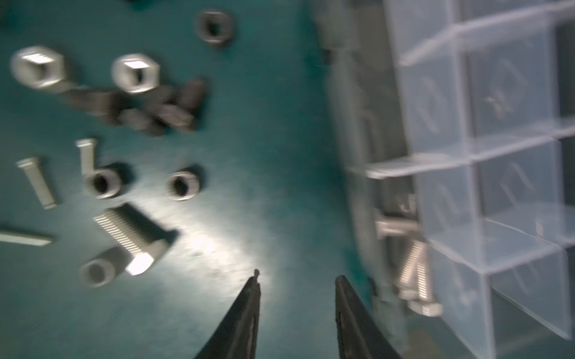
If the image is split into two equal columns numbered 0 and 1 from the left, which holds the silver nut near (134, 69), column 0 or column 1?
column 0

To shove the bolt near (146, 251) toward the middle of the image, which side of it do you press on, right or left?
left

